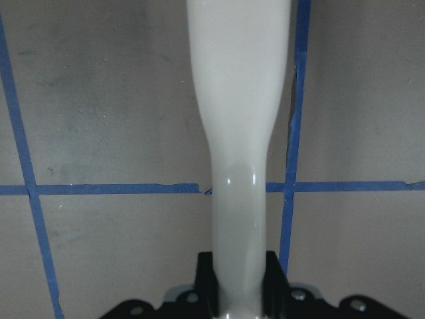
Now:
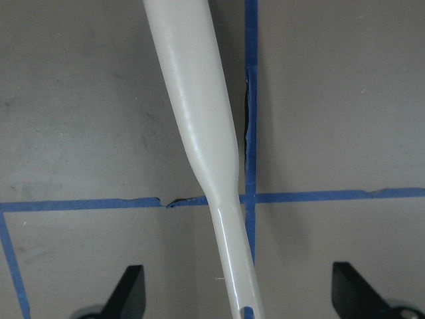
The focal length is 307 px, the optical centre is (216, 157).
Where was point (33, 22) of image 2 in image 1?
[83, 0]
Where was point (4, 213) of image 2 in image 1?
[40, 196]
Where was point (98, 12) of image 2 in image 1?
out of view
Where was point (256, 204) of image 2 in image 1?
[295, 193]
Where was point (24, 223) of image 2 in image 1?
[59, 206]
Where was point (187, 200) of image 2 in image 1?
hidden
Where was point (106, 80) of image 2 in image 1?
[153, 62]
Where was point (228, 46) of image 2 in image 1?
hidden
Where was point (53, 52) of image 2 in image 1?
[102, 32]
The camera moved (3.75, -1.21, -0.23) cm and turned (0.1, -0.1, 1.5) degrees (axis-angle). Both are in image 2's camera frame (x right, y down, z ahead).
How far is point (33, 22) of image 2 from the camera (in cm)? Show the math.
In image 1: (83, 0)
Lens distortion: small
Corrected for the turn = (83, 0) rotated by (-0.1, 0.1, -1.5) degrees = (80, 4)
Parallax in x = 80 - 33 = 47 px
Pixels from centre = 80 - 216 = -136 px
Depth = (focal length * move right - pixels from centre * move ahead) / parallax = (307 * 3.75 - (-136) * (-0.23)) / 47 = (1151.25 - 31.28) / 47 = 1119.97 / 47 = 23.8 cm
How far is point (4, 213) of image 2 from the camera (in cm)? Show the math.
In image 1: (40, 196)
Lens distortion: small
Corrected for the turn = (40, 196) rotated by (-0.1, 0.1, -1.5) degrees = (42, 201)
Parallax in x = 42 - 4 = 38 px
Pixels from centre = 42 - 216 = -174 px
Depth = (focal length * move right - pixels from centre * move ahead) / parallax = (307 * 3.75 - (-174) * (-0.23)) / 38 = (1151.25 - 40.02) / 38 = 1111.23 / 38 = 29.2 cm
